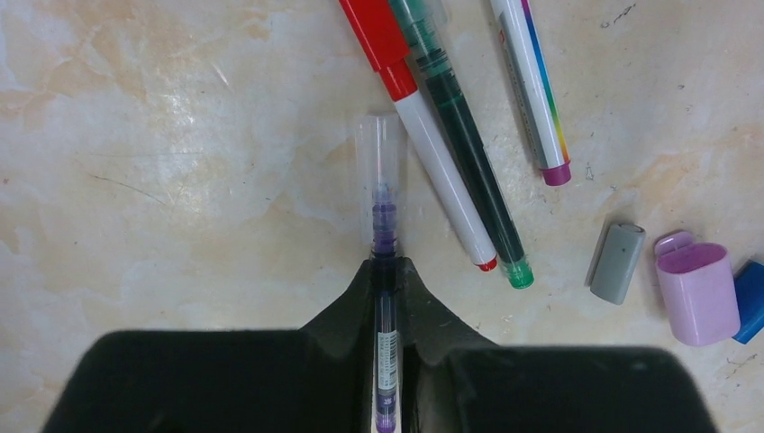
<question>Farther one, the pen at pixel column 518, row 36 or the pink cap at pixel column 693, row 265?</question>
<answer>The pink cap is deeper.</answer>
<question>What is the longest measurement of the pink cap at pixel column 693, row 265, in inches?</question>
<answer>Around 1.8 inches long.</answer>
